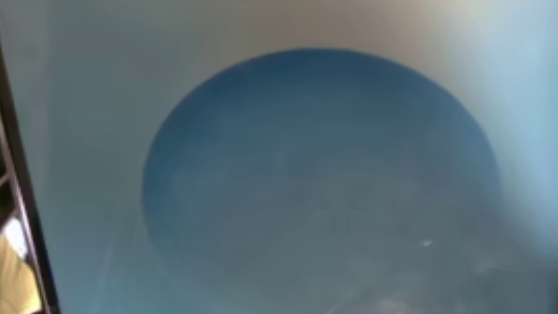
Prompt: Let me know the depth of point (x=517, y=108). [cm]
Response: About 7.0 cm.

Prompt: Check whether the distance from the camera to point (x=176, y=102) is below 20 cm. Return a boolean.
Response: True

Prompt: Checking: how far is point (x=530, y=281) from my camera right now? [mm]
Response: About 81 mm.

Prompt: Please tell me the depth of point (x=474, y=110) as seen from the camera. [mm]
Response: About 71 mm.

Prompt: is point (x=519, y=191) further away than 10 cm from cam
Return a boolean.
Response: False

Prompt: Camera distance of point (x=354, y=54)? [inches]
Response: About 2.7 in.

